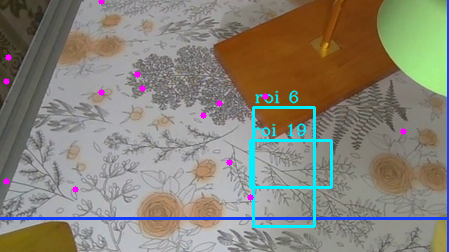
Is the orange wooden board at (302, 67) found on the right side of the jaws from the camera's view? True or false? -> true
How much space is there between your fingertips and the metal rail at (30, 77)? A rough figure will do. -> 41cm
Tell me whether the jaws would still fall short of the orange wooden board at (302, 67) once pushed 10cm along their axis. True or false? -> true
